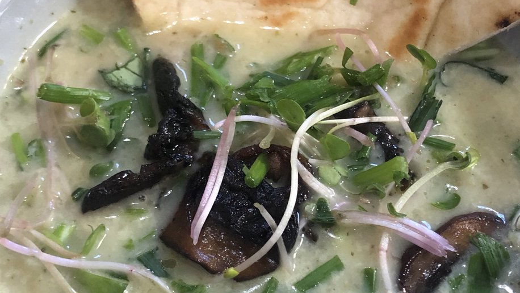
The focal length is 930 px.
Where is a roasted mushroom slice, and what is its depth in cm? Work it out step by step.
Pixel: (236, 216)
Opposite edges: (189, 258), (289, 152)
Size in pixels = √((289 − 189)² + (258 − 152)²) = 146 px
Real size ≈ 2.8 cm
Distance from the camera = focal length × real size / size in pixels = 930 × 2.8 / 146 = 17.8 cm
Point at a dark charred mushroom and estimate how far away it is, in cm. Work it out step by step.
Pixel: (158, 144)
Opposite edges: (89, 211), (184, 97)
Size in pixels = √((184 − 89)² + (211 − 97)²) = 148 px
Real size ≈ 3.0 cm
Distance from the camera = focal length × real size / size in pixels = 930 × 3.0 / 148 = 18.9 cm
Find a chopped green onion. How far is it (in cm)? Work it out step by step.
Pixel: (69, 94)
Opposite edges: (37, 93), (110, 96)
Size in pixels = √((110 − 37)² + (96 − 93)²) = 73 px
Real size ≈ 1.5 cm
Distance from the camera = focal length × real size / size in pixels = 930 × 1.5 / 73 = 19.1 cm
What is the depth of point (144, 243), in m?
0.180
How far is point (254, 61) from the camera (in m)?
0.206
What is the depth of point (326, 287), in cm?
17.6
